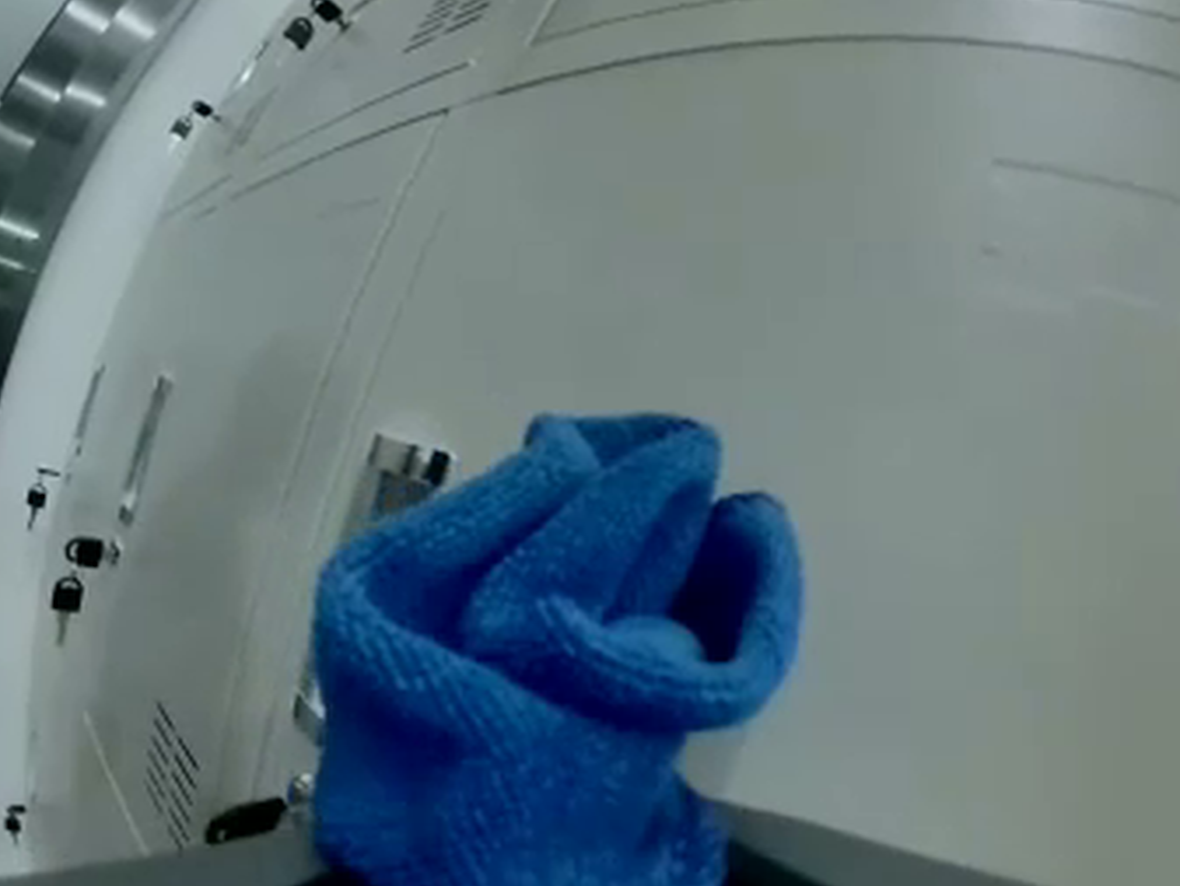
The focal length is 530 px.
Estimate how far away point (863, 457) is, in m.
0.10
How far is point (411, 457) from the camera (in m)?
0.16
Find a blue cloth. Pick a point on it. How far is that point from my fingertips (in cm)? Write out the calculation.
Where the fingertips would meet: at (545, 768), depth ≈ 10.7 cm
Blue cloth: at (523, 642), depth ≈ 6.9 cm
Forward = object depth - fingertip depth = 6.9 - 10.7 = -3.8 cm
Right of the fingertips ≈ 0.0 cm
Down from the fingertips ≈ -3.7 cm
Total distance = √(forward² + right² + down²) = √((-3.8)² + 0.0² + (-3.7)²) = 5.3 cm
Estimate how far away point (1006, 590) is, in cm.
7.9
